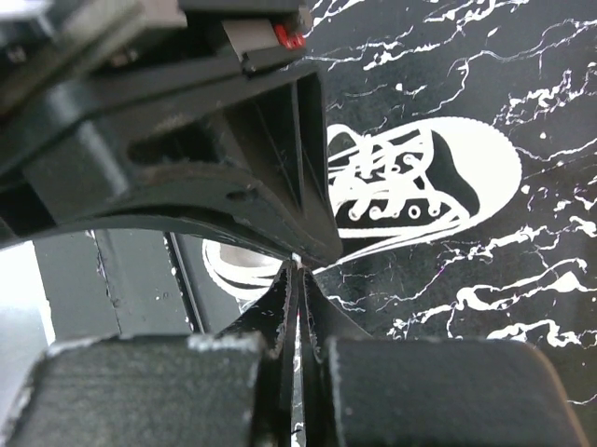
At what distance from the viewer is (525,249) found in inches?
11.45

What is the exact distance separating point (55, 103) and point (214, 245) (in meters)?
0.18

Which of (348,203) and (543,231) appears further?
(543,231)

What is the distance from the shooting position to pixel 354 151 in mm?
279

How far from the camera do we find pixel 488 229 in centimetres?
29.6

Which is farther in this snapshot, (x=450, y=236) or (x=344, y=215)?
(x=450, y=236)

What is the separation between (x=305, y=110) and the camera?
0.434 feet

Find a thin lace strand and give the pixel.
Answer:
(398, 202)

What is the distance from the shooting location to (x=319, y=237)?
0.447ft

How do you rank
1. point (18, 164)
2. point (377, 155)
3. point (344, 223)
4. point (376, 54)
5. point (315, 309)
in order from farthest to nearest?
point (376, 54) > point (377, 155) > point (344, 223) > point (315, 309) > point (18, 164)

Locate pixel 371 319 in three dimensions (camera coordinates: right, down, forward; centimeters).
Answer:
(5.6, 7.5, 29.6)

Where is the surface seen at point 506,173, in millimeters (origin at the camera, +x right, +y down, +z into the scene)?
(146, -39, 260)

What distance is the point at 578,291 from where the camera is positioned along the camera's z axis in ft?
0.93

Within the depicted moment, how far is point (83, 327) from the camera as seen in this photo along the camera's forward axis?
0.31 metres

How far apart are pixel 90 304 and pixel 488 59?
0.41 m

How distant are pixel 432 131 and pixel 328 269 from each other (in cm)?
13.4

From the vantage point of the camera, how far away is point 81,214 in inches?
2.54

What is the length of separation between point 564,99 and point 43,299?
0.48 metres
